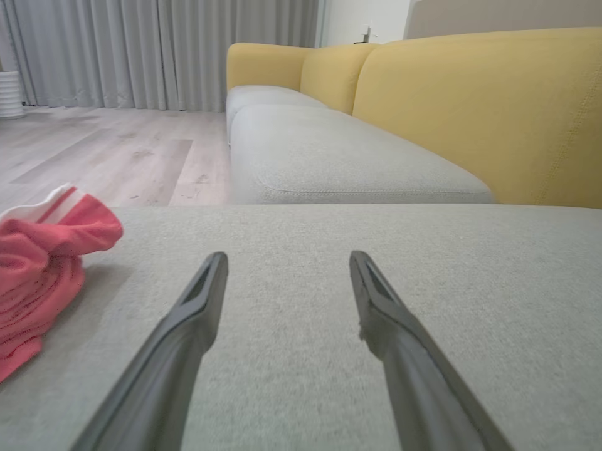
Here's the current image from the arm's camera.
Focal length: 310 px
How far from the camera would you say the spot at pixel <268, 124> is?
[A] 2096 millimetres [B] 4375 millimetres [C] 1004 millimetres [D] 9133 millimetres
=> C
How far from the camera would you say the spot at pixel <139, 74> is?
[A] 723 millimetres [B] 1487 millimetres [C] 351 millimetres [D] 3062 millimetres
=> D
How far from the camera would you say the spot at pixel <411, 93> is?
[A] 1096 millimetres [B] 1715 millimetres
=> A
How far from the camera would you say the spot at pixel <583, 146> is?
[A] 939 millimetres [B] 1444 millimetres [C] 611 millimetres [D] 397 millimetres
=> C
